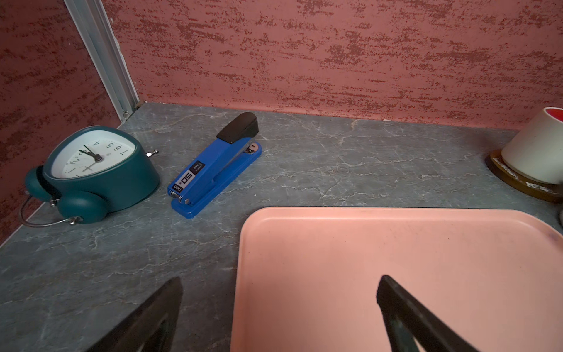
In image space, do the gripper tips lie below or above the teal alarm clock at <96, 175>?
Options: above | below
below

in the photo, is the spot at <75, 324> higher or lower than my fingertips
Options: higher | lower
lower

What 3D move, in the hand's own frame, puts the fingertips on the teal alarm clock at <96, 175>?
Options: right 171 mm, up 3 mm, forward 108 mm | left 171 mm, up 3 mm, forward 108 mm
left 171 mm, up 3 mm, forward 108 mm

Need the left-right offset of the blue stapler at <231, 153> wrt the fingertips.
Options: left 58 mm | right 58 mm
left 58 mm

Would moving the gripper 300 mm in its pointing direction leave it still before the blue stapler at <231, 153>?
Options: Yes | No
No

